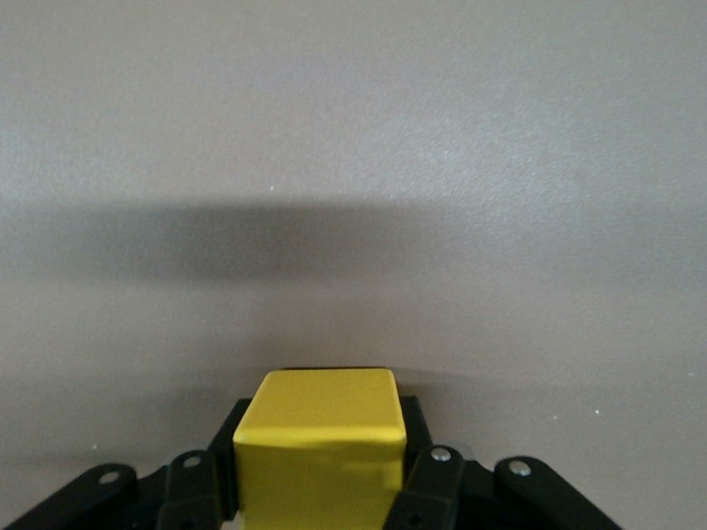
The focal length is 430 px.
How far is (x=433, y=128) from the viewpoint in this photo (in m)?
0.15

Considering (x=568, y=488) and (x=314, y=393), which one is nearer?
(x=568, y=488)

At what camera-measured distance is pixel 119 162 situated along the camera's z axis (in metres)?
0.16

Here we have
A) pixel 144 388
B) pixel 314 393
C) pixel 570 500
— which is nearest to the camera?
pixel 570 500

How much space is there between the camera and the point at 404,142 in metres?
0.15

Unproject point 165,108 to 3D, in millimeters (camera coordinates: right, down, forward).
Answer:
(-70, -58, 155)

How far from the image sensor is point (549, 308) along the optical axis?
6.27 inches

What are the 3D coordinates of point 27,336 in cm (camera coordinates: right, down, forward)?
(-13.1, 2.8, 16.9)

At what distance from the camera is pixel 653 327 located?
0.16 m

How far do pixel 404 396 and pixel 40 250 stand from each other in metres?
0.15

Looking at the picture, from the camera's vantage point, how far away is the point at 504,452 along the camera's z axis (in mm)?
168

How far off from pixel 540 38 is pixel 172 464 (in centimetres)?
17.7

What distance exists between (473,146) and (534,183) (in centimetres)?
2.6

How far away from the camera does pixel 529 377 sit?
163 millimetres

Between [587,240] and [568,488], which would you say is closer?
[568,488]

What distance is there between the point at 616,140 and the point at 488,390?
0.336 ft

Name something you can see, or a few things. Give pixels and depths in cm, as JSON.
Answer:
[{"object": "block", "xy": [318, 447], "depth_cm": 12.0}]

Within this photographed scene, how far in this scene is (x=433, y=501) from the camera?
91mm
